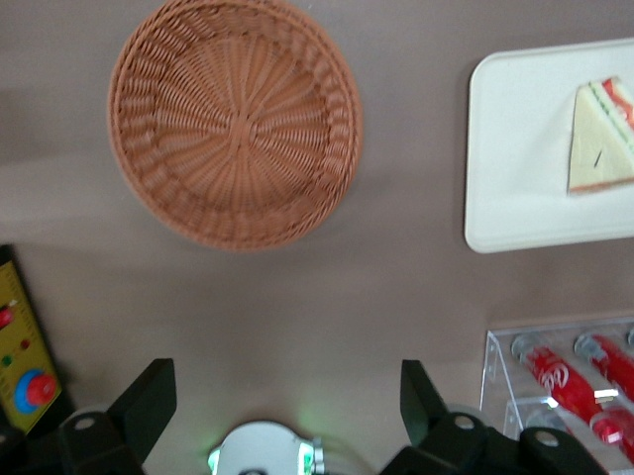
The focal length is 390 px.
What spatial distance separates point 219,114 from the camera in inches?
18.73

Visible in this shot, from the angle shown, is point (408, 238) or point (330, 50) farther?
point (408, 238)

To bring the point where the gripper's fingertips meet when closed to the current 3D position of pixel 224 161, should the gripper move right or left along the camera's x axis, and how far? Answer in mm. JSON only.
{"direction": "left", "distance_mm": 111}

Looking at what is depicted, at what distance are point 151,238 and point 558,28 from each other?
594 millimetres

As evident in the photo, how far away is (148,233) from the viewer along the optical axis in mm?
540

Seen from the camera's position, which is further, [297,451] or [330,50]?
[297,451]

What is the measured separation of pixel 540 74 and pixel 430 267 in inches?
11.47

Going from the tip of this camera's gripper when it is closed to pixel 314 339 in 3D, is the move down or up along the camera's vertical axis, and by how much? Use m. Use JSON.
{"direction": "down", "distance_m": 0.104}

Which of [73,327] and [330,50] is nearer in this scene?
[330,50]

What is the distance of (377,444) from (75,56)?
760mm

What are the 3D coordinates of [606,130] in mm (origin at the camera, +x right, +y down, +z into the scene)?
(345, -136, 459)

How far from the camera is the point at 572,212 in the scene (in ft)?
1.823

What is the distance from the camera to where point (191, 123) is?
47.9 cm

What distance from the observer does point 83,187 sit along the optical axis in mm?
513

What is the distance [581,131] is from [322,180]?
1.124 feet

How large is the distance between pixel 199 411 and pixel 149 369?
59.7 centimetres

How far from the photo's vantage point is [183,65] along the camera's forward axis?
453mm

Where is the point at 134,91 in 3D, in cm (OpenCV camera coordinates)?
(-21.3, -17.4, 43.8)

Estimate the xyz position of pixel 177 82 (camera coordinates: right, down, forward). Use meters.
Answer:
(-0.171, -0.193, 0.460)

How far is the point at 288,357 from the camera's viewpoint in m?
0.627

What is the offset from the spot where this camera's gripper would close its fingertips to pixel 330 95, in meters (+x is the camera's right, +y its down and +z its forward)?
(0.025, -0.228, 0.293)

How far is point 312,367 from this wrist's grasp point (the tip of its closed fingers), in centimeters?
49.8

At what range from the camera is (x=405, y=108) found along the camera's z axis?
0.494 m

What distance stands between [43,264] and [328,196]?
1.395 ft

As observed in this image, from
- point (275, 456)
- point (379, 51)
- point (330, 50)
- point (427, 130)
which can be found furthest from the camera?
point (275, 456)

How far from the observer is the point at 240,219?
514mm

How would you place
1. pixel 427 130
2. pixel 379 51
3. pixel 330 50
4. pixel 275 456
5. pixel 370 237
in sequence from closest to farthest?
1. pixel 330 50
2. pixel 379 51
3. pixel 427 130
4. pixel 370 237
5. pixel 275 456
